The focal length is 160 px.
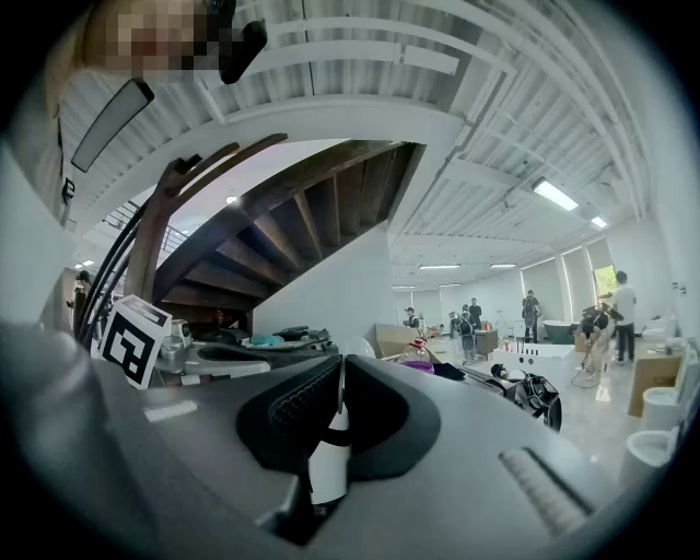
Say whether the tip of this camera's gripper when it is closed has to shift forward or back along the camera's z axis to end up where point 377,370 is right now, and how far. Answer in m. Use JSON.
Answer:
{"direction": "back", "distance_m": 0.023}

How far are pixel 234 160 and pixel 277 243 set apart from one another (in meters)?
0.649

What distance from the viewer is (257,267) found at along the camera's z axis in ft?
4.180

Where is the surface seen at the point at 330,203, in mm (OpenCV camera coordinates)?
(-130, -547, 1214)

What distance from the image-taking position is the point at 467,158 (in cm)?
118.0

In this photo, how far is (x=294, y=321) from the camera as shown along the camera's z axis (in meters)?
1.855

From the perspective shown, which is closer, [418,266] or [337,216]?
[337,216]

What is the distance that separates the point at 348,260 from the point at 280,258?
84.7 cm

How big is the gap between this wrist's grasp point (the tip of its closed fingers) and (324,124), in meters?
1.184

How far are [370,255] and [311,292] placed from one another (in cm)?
86.9

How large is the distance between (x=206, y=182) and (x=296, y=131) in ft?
2.130

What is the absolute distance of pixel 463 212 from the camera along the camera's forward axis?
2.055 metres

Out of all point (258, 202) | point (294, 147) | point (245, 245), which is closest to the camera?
point (258, 202)

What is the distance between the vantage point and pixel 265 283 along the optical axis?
178.3cm

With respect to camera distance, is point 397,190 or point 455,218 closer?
point 397,190

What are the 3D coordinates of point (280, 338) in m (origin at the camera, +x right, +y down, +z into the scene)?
(-0.404, 0.384, 0.920)

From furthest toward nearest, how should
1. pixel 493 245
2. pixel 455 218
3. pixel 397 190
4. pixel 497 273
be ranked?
pixel 497 273 > pixel 493 245 > pixel 455 218 > pixel 397 190

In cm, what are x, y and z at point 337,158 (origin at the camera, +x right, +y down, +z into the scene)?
(-6.1, -69.4, 86.3)

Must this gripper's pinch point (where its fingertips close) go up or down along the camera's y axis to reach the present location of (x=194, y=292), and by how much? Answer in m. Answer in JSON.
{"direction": "down", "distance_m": 0.083}

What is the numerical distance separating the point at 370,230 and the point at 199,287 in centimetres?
195.0

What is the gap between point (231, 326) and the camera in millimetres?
1766

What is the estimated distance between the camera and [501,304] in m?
3.349

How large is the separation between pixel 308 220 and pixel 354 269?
94.6 cm

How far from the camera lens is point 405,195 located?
58.54 inches

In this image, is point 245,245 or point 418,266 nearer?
point 245,245

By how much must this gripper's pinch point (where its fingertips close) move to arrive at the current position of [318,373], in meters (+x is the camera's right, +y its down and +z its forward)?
(-0.009, 0.001, -0.024)

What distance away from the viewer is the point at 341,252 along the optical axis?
204.5 cm
